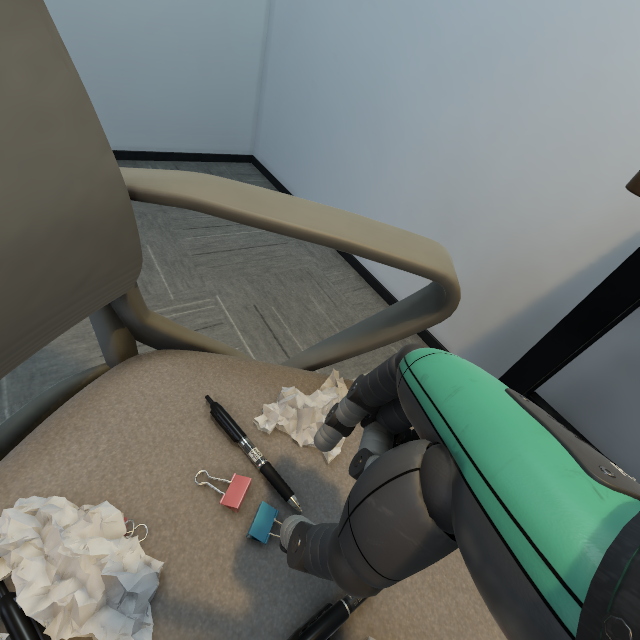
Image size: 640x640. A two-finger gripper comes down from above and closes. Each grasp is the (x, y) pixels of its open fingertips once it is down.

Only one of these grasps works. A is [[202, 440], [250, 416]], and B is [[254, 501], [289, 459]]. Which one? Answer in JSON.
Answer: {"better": "A", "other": "blocked"}

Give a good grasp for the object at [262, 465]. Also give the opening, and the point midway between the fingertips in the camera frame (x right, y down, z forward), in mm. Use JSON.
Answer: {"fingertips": [[240, 463], [259, 438]], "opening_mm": 28, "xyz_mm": [-64, 121, 310]}

